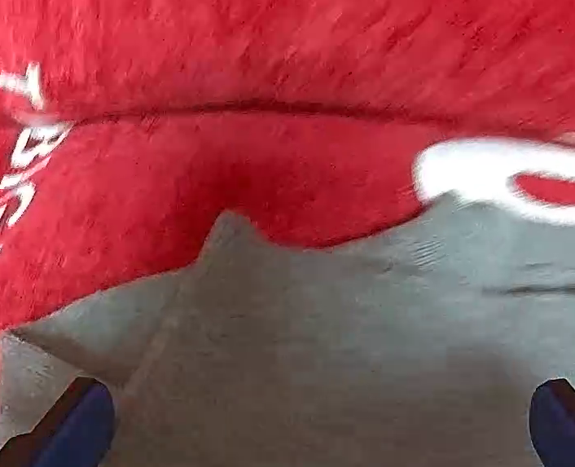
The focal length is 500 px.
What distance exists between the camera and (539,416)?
98 millimetres

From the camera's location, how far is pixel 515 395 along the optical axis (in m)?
0.13

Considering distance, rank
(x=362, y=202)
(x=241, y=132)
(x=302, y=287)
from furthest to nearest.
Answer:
1. (x=241, y=132)
2. (x=362, y=202)
3. (x=302, y=287)

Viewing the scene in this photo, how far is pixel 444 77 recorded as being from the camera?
152 mm

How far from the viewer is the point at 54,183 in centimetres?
20.4

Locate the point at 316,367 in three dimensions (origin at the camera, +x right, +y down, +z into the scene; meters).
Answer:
(0.008, 0.036, 0.133)

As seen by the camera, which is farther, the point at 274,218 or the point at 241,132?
the point at 241,132

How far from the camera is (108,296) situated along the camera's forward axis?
0.15 m

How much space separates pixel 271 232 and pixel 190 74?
0.201 feet

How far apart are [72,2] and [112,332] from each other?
10.7 cm

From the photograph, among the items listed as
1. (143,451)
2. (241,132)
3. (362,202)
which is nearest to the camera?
(143,451)

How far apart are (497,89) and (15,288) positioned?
188 millimetres

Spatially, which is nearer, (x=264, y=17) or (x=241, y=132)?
(x=264, y=17)

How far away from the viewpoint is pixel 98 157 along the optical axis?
8.07 inches

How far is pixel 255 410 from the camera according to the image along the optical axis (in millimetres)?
126

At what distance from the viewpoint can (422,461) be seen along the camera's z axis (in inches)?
4.65

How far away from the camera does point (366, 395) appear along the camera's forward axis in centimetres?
12.8

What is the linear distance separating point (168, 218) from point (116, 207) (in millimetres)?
25

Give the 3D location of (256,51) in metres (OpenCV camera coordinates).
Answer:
(-0.010, -0.057, 0.152)

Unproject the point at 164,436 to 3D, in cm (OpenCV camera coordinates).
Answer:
(-3.3, 5.3, 12.2)

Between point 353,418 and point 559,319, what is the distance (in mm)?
73

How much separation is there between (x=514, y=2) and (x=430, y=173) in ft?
0.24
